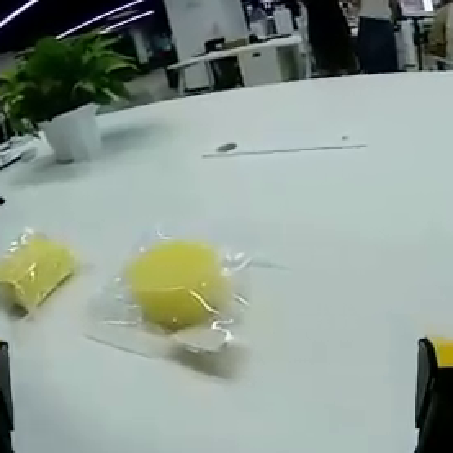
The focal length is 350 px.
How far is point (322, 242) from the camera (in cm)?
32.2
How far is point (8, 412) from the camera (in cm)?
7.5
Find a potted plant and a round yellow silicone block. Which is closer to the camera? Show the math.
Potted plant: pixel (53, 92), depth ~ 74.1 cm
Round yellow silicone block: pixel (180, 285), depth ~ 26.0 cm
Comparison: 26.0 < 74.1
Answer: round yellow silicone block
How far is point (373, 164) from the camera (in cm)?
43.8
